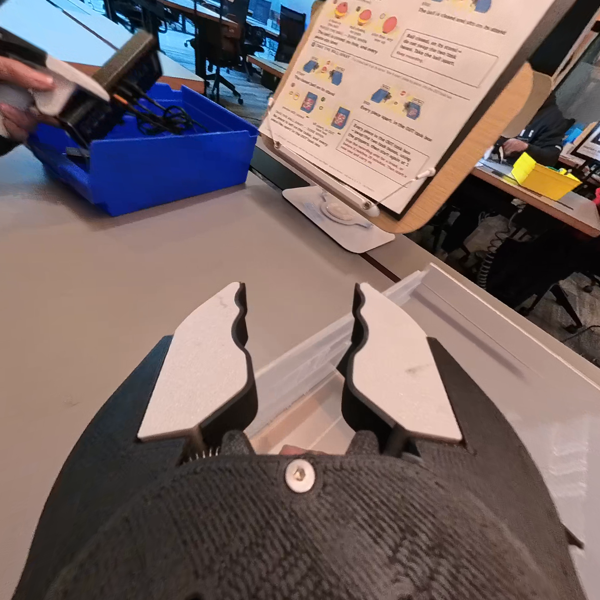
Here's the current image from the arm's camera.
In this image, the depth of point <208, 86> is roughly 331.8 cm.
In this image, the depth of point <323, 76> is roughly 38.9 cm.
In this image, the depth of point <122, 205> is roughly 35.0 cm.
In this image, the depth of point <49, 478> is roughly 17.1 cm.
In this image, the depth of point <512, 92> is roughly 29.6 cm.
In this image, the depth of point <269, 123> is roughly 42.4 cm.
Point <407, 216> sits 35.5 cm from the camera.
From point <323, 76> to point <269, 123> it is 10.6 cm.
